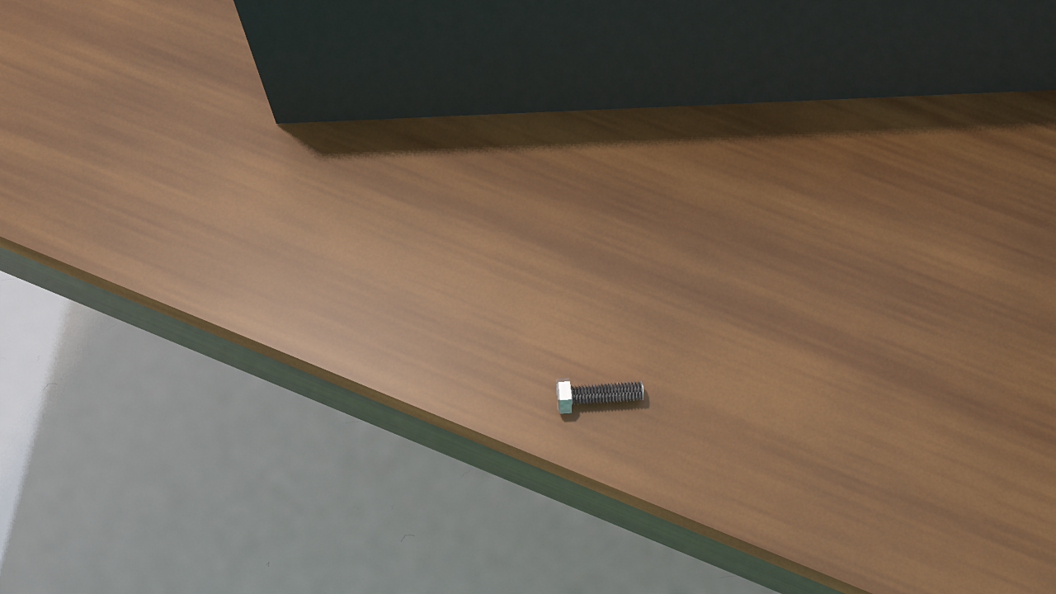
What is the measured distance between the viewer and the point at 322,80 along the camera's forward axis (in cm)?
35.0

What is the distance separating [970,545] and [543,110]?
0.15 metres

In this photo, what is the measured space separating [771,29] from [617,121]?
5.1cm

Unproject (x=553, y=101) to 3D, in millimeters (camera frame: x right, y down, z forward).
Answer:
(7, -51, 366)

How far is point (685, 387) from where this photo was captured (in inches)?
13.54

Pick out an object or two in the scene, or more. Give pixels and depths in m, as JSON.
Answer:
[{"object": "bolt", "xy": [595, 393], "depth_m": 0.338}]

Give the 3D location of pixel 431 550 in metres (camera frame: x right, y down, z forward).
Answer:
(-0.065, 0.170, 0.937)

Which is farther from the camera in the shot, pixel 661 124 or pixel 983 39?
pixel 661 124

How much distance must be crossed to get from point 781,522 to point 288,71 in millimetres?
162

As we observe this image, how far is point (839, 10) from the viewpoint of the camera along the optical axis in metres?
0.33

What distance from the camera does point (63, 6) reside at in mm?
384

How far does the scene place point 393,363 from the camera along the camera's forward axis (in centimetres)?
34.6

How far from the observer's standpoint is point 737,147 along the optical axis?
0.37 metres

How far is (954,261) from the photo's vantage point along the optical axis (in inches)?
14.02

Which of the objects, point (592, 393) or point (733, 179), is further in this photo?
point (733, 179)

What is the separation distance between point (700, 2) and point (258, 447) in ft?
2.29

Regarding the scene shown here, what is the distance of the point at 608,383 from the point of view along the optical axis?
33.9 cm
